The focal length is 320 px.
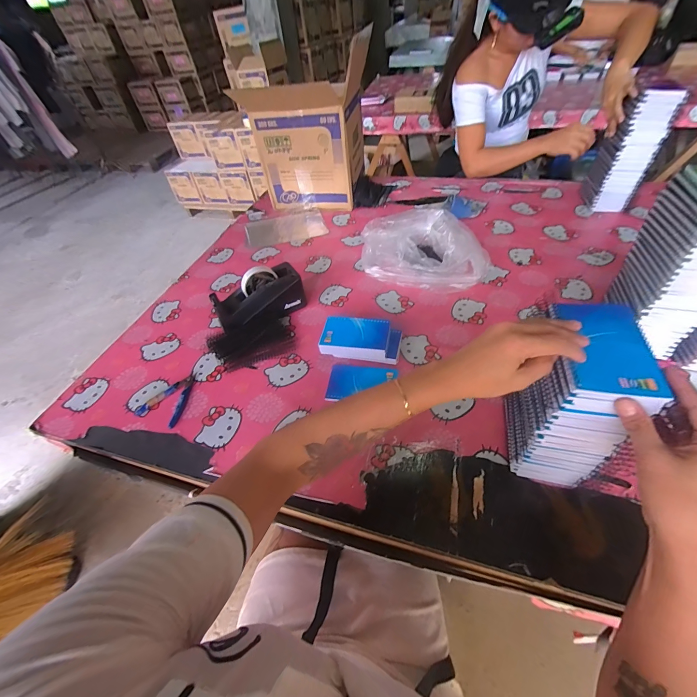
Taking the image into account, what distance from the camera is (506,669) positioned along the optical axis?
978 mm

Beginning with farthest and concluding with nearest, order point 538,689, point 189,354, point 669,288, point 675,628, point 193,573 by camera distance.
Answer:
point 538,689
point 189,354
point 669,288
point 675,628
point 193,573

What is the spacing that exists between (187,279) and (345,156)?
0.62 m

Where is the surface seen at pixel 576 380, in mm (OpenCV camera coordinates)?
(233, 33, 327)

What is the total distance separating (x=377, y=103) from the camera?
7.257 feet

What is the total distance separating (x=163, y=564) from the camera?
238 mm

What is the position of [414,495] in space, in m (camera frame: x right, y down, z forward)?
(0.100, 0.222, 0.484)

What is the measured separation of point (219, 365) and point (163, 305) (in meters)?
0.31

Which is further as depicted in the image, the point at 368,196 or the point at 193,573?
the point at 368,196

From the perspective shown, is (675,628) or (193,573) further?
(675,628)

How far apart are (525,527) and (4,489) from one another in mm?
2278

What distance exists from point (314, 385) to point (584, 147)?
3.428ft

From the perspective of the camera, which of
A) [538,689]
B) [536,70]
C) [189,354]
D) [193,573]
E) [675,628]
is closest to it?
[193,573]

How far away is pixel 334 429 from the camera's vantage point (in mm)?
357

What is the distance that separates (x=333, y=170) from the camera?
1.06 metres

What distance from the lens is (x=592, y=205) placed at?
3.206 feet

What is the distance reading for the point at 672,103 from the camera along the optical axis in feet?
2.59

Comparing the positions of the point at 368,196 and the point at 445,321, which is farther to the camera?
the point at 368,196

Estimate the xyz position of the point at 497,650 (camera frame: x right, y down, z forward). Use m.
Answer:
(0.470, 0.953, 1.009)

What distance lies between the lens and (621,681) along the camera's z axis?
0.28 m

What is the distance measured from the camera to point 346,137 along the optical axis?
1.00 m

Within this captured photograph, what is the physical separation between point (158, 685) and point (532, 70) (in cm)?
158.9

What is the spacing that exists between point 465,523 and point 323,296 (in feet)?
1.89
